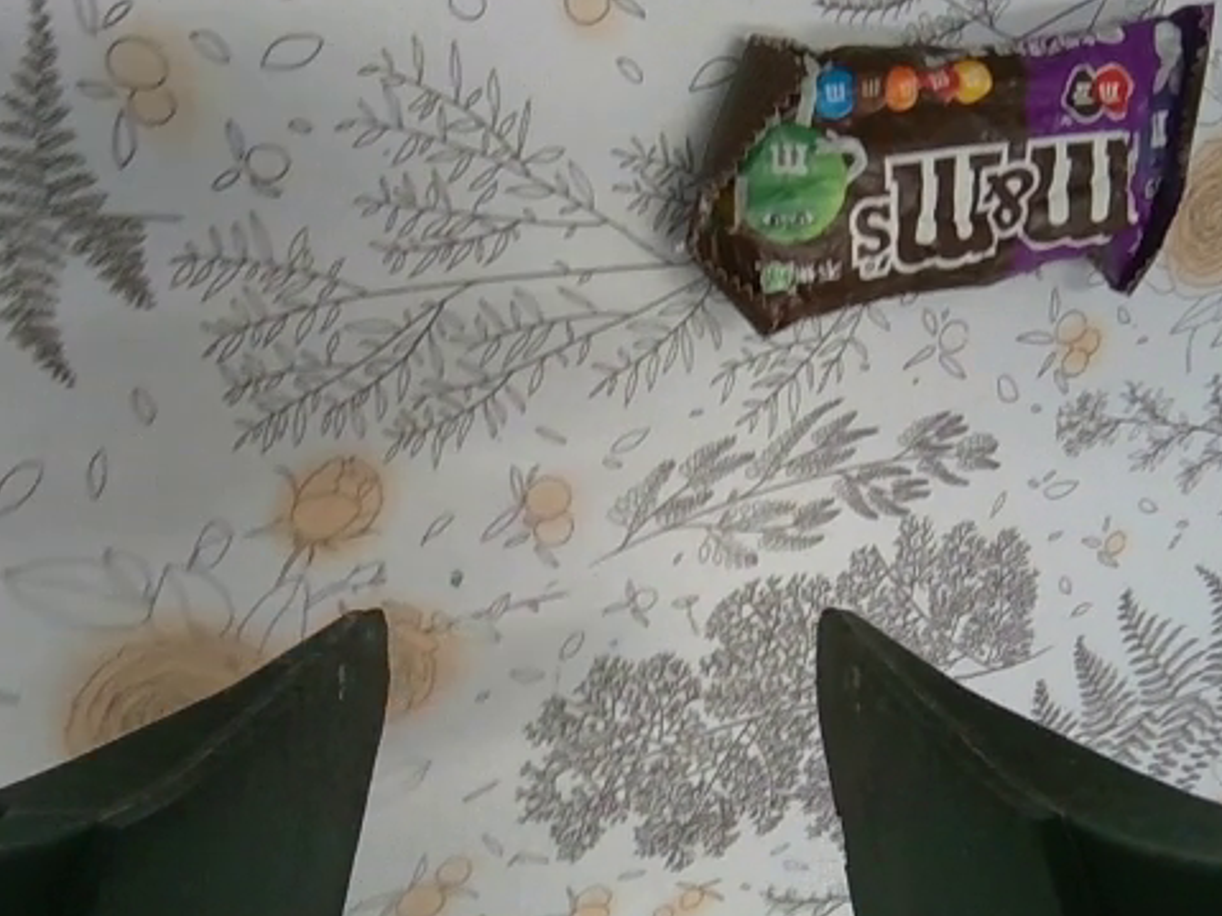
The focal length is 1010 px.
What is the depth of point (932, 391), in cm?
24.4
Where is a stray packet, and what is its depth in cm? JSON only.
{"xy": [871, 174], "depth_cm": 19.2}
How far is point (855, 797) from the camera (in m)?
0.126
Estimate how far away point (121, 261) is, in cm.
17.1
